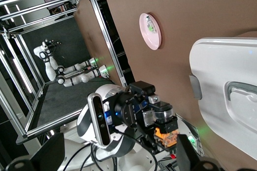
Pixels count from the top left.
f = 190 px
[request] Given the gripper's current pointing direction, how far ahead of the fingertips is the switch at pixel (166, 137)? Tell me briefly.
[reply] The switch at pixel (166, 137): 15.7 centimeters.
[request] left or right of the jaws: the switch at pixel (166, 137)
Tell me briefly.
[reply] Right for the switch at pixel (166, 137).
